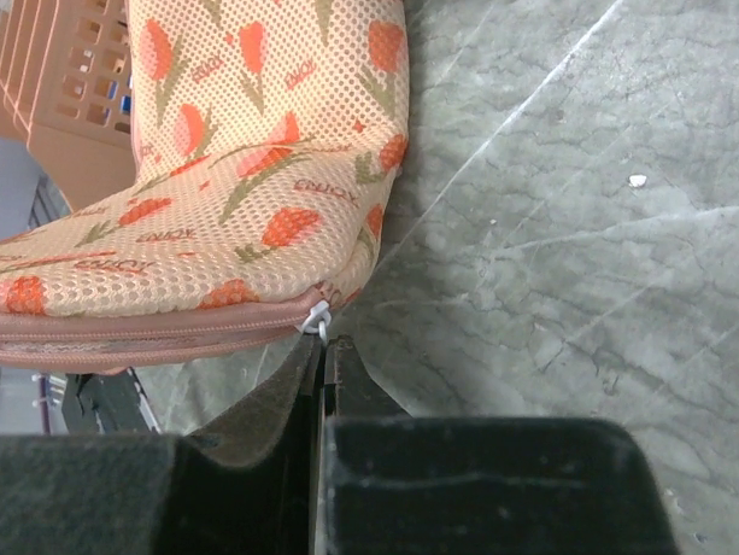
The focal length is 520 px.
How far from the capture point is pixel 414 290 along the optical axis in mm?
209

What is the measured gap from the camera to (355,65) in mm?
211

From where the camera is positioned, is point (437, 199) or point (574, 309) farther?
point (437, 199)

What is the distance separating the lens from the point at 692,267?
142 mm

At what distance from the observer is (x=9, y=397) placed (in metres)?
0.693

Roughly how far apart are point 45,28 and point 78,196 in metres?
0.136

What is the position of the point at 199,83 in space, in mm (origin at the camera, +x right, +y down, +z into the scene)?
(-83, -94, 251)

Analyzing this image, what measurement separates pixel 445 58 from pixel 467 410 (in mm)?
138

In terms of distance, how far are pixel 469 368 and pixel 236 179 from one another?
0.379 ft

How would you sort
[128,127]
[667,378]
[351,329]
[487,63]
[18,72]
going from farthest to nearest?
[18,72] → [128,127] → [351,329] → [487,63] → [667,378]

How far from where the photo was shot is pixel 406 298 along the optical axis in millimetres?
211

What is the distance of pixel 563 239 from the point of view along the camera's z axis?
0.168 m

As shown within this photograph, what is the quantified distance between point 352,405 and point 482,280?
11.0 cm

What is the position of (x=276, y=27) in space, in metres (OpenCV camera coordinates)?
(-0.041, -0.109, 0.227)

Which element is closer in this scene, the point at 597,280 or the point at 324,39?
the point at 597,280

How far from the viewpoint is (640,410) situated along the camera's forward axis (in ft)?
0.479

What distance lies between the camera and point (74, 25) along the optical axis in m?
0.349

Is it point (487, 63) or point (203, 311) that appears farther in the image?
point (487, 63)

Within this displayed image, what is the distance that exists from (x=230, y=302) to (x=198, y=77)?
15.5 cm

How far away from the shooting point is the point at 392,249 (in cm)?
22.0

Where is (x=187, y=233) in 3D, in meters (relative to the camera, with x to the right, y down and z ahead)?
(-0.061, -0.015, 0.174)

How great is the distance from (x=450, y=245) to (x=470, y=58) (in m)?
0.073

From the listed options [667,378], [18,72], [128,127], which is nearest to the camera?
[667,378]
